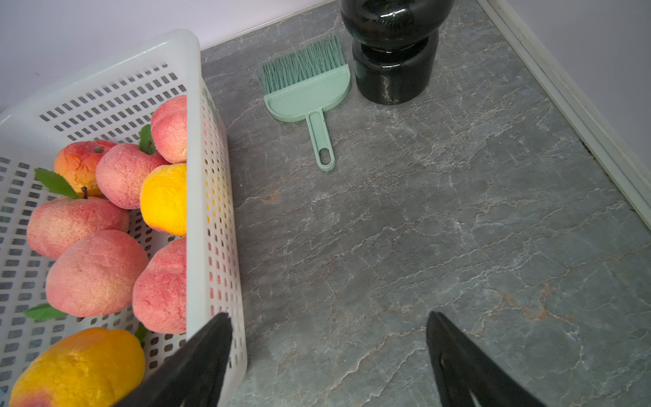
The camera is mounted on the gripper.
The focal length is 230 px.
- Tell me which of the spot at pixel (216, 34) and the mint hand brush located at (306, 96) sits nearer to the lens. Answer in a sentence.
- Of the spot at pixel (216, 34) and the mint hand brush located at (306, 96), the one in front from the camera's view is the mint hand brush located at (306, 96).
- How far does the camera sit from the spot at pixel (349, 123)? Answer in a sentence.
- The distance from the camera to the spot at pixel (349, 123) is 0.277 m.
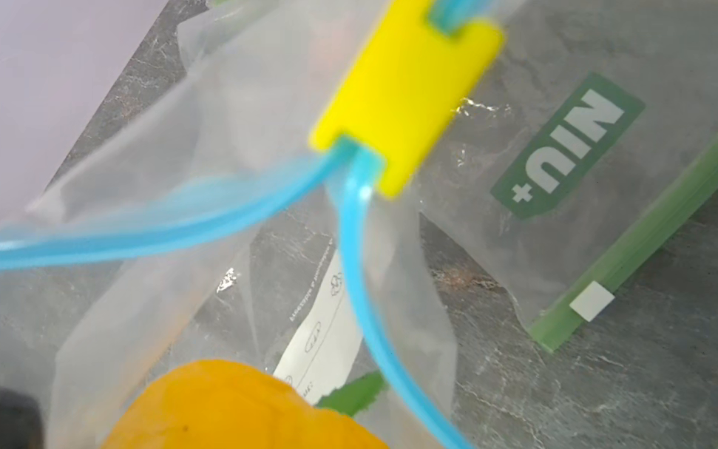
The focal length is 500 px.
- Tell me which of the spot at pixel (51, 144) and the spot at pixel (573, 428) sits nearer to the lens. Answer in a sentence.
- Of the spot at pixel (51, 144) and the spot at pixel (573, 428), the one in front from the camera's view is the spot at pixel (573, 428).
- How far does the camera sit from the spot at pixel (498, 304)? Answer in a sentence.
- The distance from the camera to the spot at pixel (498, 304) is 0.276 m.
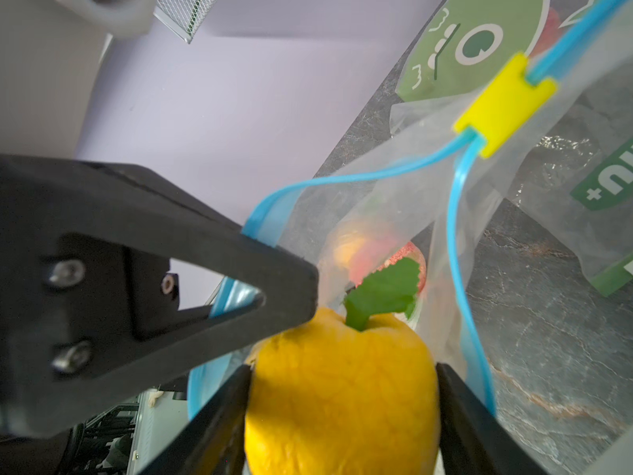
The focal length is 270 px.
- Tell me which of the spot at pixel (522, 408) and the spot at pixel (269, 21) sits nearer to the lens. Answer in a sentence.
- Of the spot at pixel (522, 408) and the spot at pixel (269, 21), the one in front from the camera's view is the spot at pixel (522, 408).
- How far does the camera sit from the spot at pixel (597, 382)? Answer in a sentence.
- The distance from the camera to the spot at pixel (597, 382) is 0.166 m.
